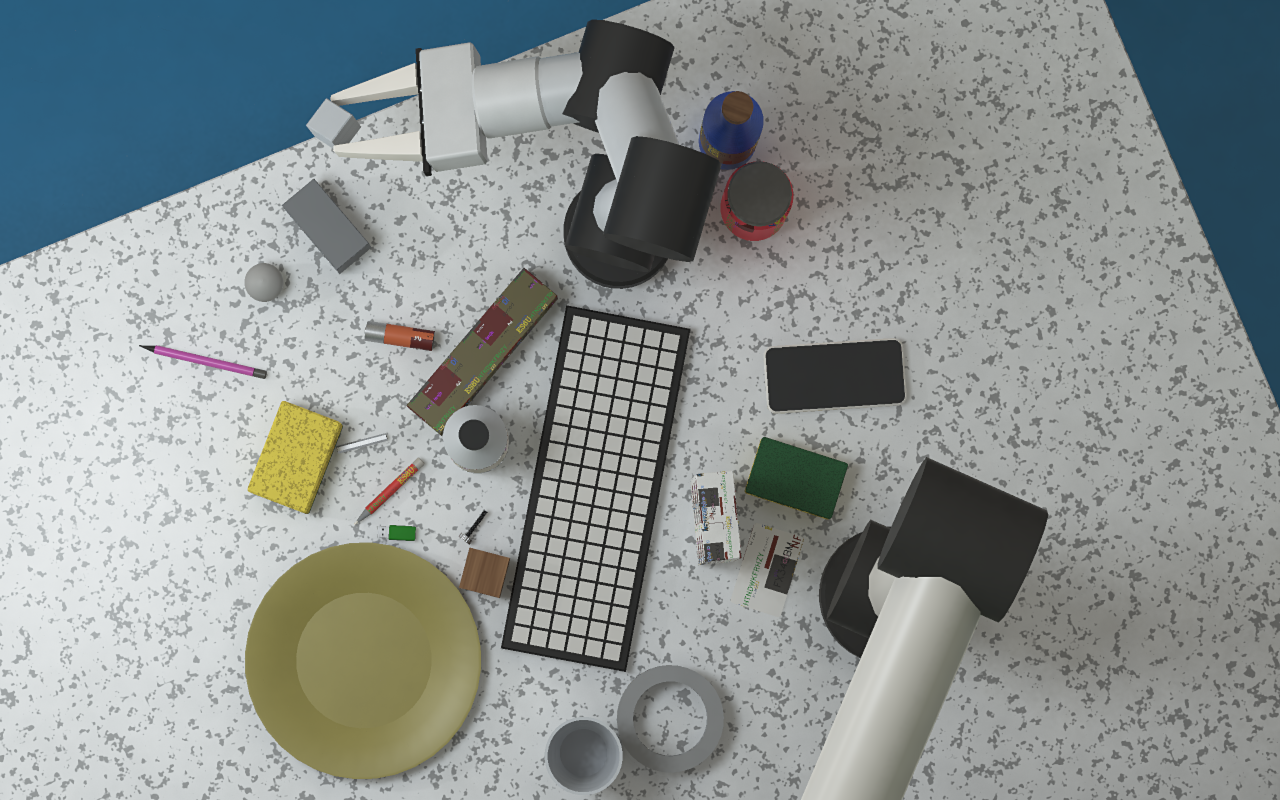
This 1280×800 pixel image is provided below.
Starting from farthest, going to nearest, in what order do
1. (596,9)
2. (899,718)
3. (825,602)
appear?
1. (596,9)
2. (825,602)
3. (899,718)

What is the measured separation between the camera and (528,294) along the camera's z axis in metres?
3.46

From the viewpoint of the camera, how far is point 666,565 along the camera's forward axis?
347.8 cm

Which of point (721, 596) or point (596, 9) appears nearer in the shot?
point (721, 596)

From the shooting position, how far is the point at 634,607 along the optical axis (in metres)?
3.46

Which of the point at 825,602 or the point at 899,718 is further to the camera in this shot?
the point at 825,602

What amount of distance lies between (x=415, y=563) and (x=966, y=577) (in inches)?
29.24

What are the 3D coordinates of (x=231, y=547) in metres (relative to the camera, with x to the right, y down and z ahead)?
(-0.419, 0.151, 3.471)

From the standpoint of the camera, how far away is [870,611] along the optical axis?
10.709 feet

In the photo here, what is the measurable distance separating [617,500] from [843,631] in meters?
0.27

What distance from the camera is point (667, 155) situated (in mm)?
3097

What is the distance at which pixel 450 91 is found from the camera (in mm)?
3269

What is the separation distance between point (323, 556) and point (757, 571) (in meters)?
0.44

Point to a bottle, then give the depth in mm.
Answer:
[476, 439], 3344 mm

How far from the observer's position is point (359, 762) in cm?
344.4

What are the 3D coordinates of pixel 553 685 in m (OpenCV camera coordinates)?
(-0.089, 0.292, 3.468)

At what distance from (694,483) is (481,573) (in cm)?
24.1

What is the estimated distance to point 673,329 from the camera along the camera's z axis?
11.420 ft
